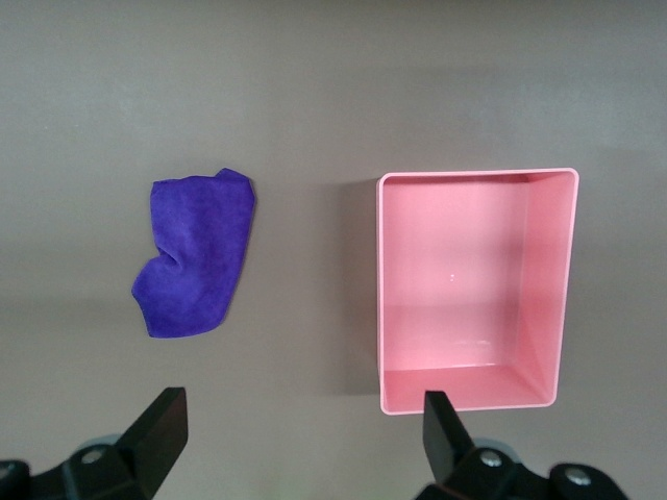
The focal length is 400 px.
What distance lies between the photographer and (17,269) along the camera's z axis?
1.892 feet

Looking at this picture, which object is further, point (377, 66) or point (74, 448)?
point (74, 448)

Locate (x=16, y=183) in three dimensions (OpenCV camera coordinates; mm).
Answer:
(-441, -94, 550)

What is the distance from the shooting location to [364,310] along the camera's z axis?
60.7 cm

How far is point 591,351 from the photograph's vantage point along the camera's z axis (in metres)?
0.634

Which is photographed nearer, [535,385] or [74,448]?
[535,385]

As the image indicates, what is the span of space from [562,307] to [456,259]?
14.9 centimetres

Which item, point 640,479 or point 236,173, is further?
point 640,479

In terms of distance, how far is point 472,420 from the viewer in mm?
655

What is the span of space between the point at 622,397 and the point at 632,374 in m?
0.042

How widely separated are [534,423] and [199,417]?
54.6 cm

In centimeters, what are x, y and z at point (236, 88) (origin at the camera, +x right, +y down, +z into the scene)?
(-13.3, -21.7, 53.2)

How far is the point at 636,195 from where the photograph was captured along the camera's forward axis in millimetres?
580

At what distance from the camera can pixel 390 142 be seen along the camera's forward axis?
1.816 feet

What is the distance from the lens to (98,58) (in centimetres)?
51.9

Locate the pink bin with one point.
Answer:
(384, 293)

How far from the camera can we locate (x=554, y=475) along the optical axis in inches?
3.79

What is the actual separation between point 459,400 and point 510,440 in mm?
198
